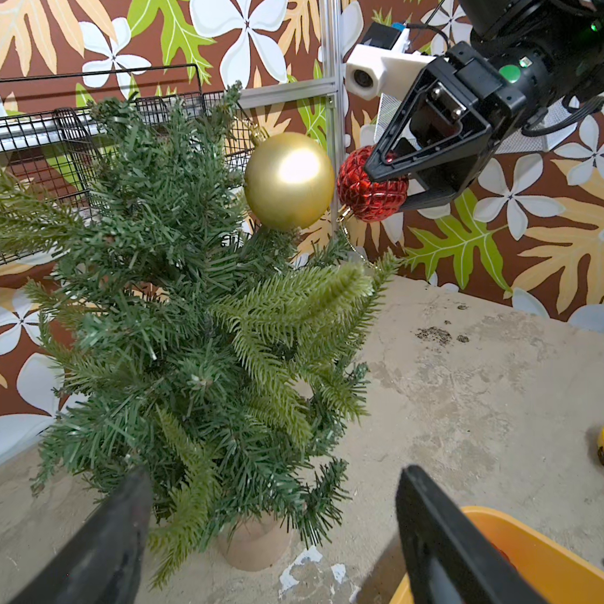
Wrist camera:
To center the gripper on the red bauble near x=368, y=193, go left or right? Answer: Should be right.
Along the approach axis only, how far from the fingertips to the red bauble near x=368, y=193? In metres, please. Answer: Still 0.207m.
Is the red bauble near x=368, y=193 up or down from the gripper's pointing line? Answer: You'd move up.
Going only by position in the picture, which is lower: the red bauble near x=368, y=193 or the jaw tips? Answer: The jaw tips are lower in the picture.
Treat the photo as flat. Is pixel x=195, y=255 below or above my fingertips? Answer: Pixel x=195, y=255 appears above the fingertips in the photo.
